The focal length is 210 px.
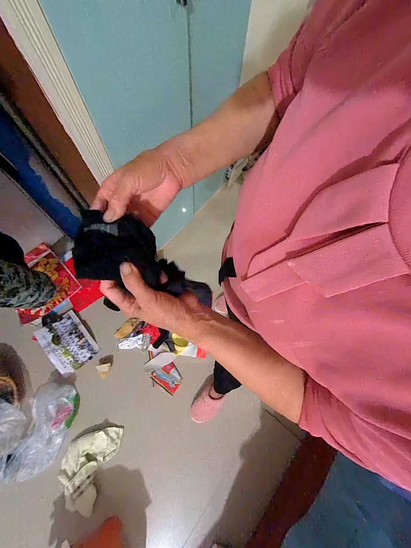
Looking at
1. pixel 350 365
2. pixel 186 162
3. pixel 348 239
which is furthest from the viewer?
pixel 186 162

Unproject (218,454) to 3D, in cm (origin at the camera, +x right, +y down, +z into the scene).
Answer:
(6.6, 94.4, 110.8)

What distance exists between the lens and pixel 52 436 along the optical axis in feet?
3.222

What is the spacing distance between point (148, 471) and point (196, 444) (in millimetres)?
256

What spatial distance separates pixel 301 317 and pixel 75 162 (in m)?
1.089

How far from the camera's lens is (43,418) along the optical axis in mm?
988

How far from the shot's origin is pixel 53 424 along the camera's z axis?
0.996 meters

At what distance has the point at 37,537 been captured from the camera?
0.892 meters

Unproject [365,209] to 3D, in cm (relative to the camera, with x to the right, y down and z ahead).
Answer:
(9.8, -4.0, 13.0)

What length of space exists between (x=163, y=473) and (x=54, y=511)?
0.483 m

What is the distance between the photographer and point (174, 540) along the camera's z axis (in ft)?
2.948

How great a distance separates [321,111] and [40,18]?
576mm

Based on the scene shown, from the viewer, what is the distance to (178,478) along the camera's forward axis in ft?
3.409

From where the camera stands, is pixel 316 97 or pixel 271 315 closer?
pixel 316 97

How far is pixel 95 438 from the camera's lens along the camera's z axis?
101.2 centimetres

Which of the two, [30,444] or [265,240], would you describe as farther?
[30,444]

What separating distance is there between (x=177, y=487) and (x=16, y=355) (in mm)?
1059

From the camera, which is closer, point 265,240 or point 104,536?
point 265,240

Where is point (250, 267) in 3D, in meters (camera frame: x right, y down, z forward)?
(0.052, -0.008, 0.246)

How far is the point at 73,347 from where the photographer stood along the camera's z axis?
114.1cm

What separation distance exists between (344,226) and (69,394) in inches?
53.27

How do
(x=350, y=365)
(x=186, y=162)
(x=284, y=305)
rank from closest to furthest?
(x=350, y=365) → (x=284, y=305) → (x=186, y=162)

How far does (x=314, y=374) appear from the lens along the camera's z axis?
198 mm
